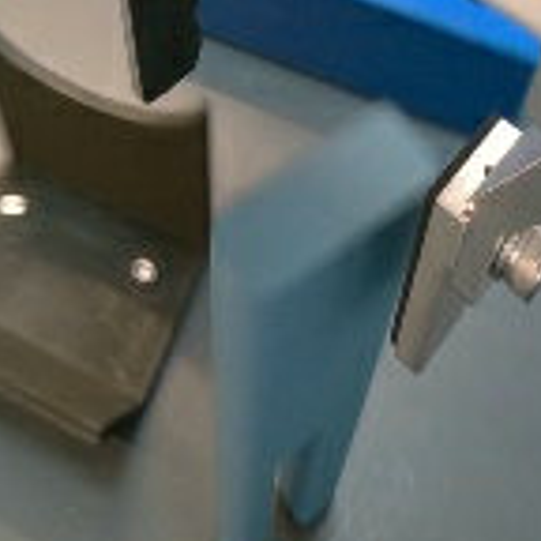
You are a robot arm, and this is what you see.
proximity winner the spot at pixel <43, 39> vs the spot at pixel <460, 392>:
spot at pixel <460, 392>
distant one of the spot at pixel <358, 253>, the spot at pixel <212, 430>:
spot at pixel <212, 430>
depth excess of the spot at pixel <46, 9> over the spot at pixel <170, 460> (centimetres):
13.0
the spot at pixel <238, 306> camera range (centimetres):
11.9
